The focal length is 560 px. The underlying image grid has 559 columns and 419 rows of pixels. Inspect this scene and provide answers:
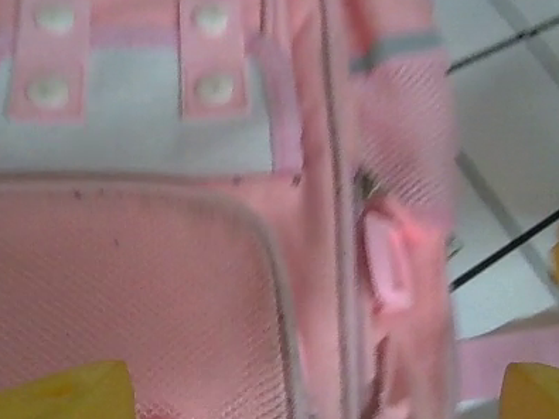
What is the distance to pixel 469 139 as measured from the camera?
0.982 ft

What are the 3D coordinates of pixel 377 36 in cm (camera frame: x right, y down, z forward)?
(4.3, -7.7, 24.2)

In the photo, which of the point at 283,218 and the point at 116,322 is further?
the point at 283,218

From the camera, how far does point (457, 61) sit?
1.046 feet

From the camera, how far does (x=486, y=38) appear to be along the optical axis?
33.0cm

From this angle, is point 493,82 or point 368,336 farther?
point 493,82

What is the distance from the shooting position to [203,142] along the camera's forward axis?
0.668 ft

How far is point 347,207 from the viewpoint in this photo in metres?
0.207

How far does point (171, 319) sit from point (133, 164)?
0.057 metres

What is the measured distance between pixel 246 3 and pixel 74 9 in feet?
0.219

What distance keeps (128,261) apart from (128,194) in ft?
0.072

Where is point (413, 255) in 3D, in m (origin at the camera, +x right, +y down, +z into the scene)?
(0.053, 0.018, 0.218)

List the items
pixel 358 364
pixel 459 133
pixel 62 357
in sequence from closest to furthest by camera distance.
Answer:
1. pixel 62 357
2. pixel 358 364
3. pixel 459 133

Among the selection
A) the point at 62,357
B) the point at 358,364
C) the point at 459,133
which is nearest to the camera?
the point at 62,357

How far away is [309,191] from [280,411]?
78 mm

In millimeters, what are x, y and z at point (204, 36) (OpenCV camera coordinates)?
(-29, -68, 217)

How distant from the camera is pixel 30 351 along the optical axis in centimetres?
16.1

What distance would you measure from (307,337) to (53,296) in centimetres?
8.1

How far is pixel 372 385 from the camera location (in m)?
0.201

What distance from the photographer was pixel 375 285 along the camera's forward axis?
0.205 meters

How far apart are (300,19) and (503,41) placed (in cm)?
16.7

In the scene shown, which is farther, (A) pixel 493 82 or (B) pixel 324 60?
(A) pixel 493 82

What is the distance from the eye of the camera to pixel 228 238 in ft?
0.609
